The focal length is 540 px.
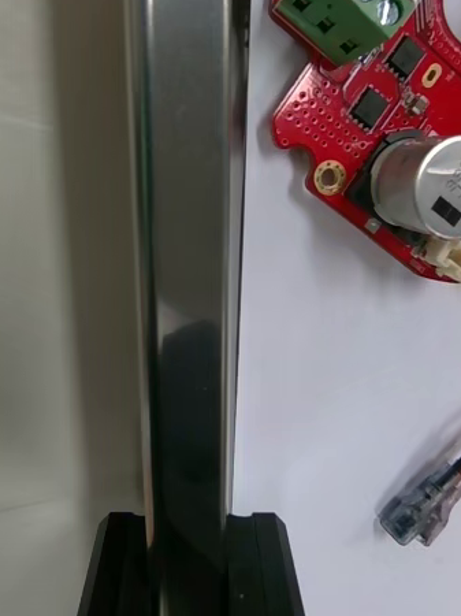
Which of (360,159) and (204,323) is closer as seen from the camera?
(204,323)

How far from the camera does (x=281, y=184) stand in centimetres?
11.6

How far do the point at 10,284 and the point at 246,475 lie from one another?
0.242ft

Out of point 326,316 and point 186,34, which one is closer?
point 186,34

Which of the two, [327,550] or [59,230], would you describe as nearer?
[59,230]

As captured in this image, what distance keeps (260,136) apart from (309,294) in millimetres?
38

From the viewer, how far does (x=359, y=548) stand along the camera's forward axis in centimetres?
16.3

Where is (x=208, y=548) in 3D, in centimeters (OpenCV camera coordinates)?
(-0.3, 3.7, 8.6)

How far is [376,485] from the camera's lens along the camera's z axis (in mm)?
155

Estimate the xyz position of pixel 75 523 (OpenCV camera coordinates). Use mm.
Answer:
(-38, 53, 135)

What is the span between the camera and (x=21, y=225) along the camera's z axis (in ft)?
0.345

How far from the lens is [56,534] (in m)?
0.135

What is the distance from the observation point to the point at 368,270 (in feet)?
0.428

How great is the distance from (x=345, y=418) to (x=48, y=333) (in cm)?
7.8

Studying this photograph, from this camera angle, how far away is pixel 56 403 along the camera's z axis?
122 mm

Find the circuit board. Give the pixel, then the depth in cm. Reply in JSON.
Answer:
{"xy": [406, 62], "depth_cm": 11.6}

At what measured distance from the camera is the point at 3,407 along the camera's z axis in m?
0.118

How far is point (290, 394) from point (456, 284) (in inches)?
2.02
